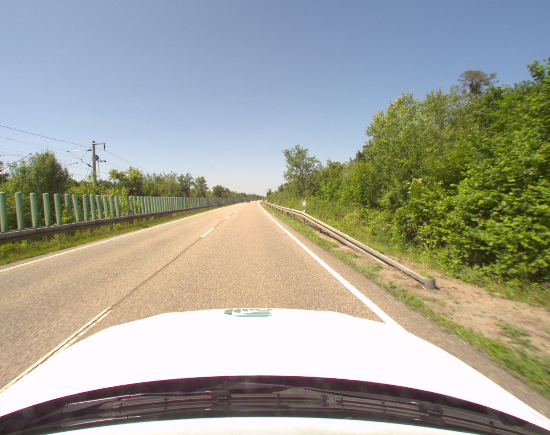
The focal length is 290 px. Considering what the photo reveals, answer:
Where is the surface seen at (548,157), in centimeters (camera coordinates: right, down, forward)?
(520, -116, 619)

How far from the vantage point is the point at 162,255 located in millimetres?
8076

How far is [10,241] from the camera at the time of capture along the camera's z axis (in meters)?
8.03

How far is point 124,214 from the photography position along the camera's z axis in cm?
1655

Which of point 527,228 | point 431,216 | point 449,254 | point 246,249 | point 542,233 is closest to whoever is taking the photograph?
point 542,233

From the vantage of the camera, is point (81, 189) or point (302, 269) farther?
point (81, 189)

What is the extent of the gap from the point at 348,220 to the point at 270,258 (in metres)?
10.5

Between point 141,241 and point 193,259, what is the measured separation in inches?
184

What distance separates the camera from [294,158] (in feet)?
113

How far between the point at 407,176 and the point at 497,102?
142 inches

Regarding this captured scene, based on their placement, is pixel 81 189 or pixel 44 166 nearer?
pixel 44 166

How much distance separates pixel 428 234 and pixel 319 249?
12.2 feet

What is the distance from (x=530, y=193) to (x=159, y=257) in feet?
28.1

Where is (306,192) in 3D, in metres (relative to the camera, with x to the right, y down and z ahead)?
(3.28, -2.75, 32.81)

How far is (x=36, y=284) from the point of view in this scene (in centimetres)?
520

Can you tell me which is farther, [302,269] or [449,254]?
[449,254]

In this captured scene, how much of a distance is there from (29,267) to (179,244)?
436 cm

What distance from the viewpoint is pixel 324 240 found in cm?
1074

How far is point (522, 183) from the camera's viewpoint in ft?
22.7

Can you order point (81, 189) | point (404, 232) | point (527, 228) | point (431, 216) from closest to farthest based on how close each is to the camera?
point (527, 228) < point (431, 216) < point (404, 232) < point (81, 189)

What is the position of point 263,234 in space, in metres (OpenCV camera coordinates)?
(-0.57, 0.72, 12.90)

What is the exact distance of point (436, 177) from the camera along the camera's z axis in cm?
1104

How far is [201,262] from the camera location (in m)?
7.17
